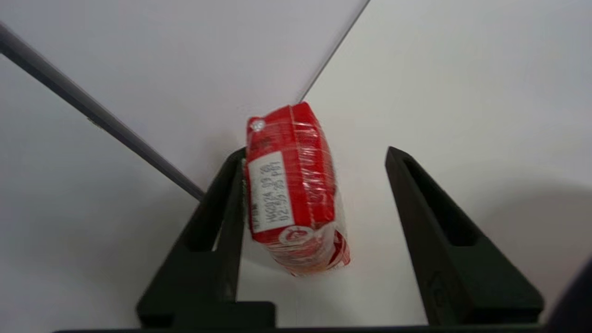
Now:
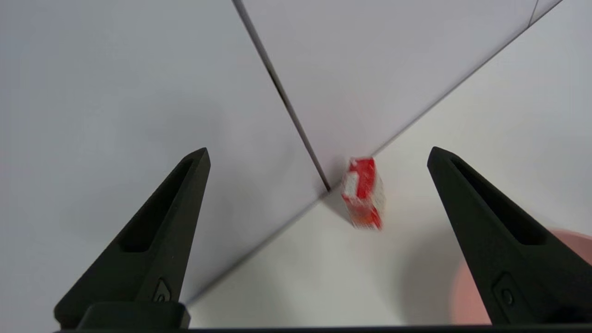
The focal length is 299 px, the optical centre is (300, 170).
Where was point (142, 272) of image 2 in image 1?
on the gripper
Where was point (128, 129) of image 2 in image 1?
out of view
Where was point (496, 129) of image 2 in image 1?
[468, 33]
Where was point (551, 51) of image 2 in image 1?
out of view
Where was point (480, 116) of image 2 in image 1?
[434, 23]
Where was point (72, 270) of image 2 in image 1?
out of view
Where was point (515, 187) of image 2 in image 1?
[549, 109]
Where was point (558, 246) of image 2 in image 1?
on the gripper
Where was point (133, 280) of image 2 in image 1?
on the gripper
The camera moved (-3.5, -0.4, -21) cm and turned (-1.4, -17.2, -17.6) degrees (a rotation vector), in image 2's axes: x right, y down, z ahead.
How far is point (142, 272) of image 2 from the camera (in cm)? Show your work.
Match in image 1: it moves with the camera, so can't triangulate
Depth ~ 6.8 cm
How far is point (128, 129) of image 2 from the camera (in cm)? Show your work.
Match in image 1: out of view, so can't triangulate
Depth ~ 22.7 cm
